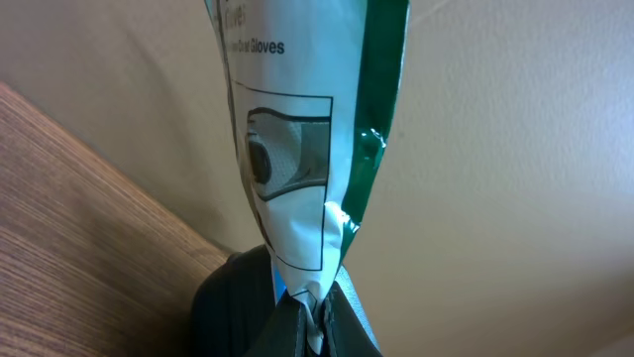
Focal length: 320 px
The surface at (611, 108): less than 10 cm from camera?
no

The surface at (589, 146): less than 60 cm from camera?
yes

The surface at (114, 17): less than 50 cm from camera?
yes

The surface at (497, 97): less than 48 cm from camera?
yes

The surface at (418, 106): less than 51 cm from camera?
yes

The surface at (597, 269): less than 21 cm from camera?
no

